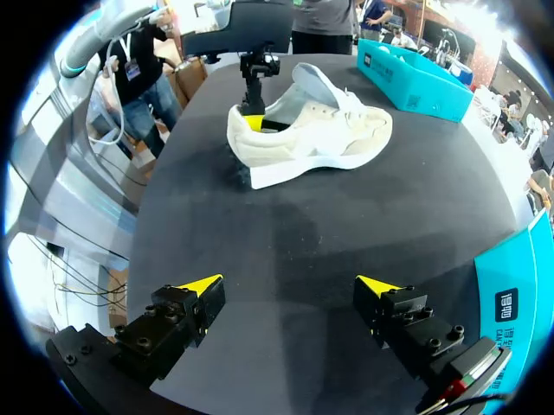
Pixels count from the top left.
Find the distance between the spot at <292, 143> and the camera. Report lengths in centimetres.
22.3
the depth at the spot at <402, 168>? Report lengths in centimetres.
28.7
Could you check which is nearer to the camera, the spot at <278, 92> or the spot at <238, 290>?
spot at <238, 290>
